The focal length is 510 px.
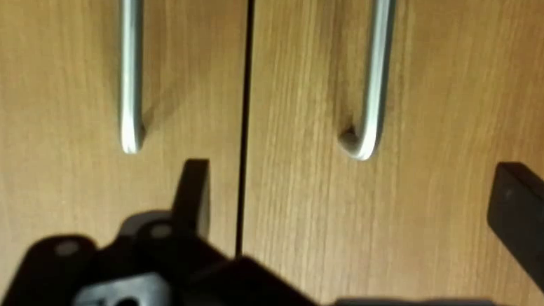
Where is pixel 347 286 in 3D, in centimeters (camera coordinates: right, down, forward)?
(4.0, 7.1, 28.0)

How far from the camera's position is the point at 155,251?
0.11m

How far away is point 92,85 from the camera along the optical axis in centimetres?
23.3

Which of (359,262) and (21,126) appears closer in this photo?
(21,126)

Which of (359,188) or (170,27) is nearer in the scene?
(170,27)

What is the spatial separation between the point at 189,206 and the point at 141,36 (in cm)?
10.3

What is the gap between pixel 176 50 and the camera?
23.6 centimetres

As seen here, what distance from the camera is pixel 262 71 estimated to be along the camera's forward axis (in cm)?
24.5

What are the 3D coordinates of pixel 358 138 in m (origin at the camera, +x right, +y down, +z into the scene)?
(0.041, -0.007, 0.248)

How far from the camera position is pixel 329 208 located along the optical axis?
267mm

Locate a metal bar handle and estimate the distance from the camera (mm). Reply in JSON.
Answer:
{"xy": [382, 31], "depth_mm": 216}

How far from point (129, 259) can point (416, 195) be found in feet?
0.64

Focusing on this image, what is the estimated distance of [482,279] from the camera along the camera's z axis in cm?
29.5

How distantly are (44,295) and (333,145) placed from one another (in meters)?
0.18

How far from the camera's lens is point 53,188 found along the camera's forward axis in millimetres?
241

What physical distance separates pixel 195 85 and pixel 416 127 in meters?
0.11

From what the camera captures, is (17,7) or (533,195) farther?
(17,7)

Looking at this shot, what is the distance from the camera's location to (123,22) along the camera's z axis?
0.20 m
